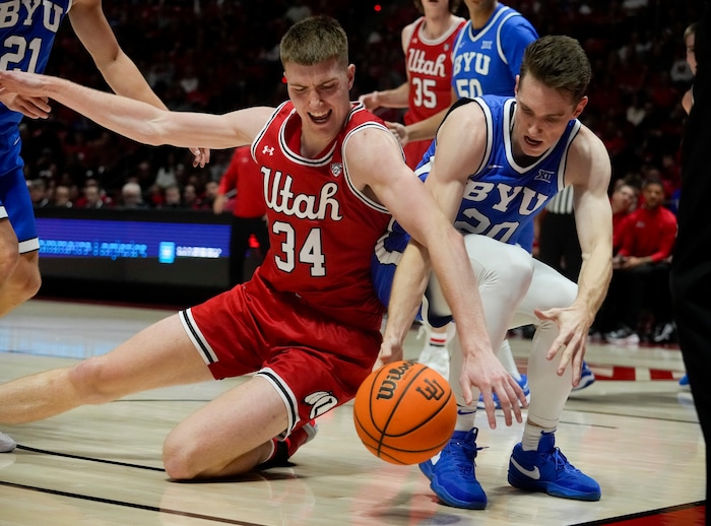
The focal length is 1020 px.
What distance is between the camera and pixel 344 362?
3801 millimetres

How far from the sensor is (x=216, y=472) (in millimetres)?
3676

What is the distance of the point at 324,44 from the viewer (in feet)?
11.8

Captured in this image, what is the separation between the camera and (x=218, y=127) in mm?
3947

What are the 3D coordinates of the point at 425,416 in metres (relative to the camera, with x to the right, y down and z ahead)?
(0.21, 0.46, 3.09)

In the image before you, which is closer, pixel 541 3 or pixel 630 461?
pixel 630 461

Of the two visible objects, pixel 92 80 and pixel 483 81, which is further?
pixel 92 80

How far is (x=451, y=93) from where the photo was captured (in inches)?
276

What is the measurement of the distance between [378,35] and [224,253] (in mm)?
8214

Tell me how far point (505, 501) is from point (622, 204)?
26.4 ft

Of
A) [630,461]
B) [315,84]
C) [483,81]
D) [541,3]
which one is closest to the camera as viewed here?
[315,84]

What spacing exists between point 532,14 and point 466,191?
45.6 ft

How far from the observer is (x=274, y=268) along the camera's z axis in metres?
3.95

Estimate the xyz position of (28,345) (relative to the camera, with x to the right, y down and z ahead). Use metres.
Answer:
(-2.47, 0.63, 7.75)

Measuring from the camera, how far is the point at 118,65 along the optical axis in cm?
482

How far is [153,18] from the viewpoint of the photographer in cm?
2098

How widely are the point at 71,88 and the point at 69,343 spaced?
4.45m

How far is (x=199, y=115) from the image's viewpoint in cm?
394

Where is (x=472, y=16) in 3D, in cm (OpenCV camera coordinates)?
(73, -153, 635)

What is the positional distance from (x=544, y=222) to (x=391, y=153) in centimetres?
659

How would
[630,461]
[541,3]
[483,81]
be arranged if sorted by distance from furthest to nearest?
1. [541,3]
2. [483,81]
3. [630,461]

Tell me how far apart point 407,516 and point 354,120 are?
4.66ft
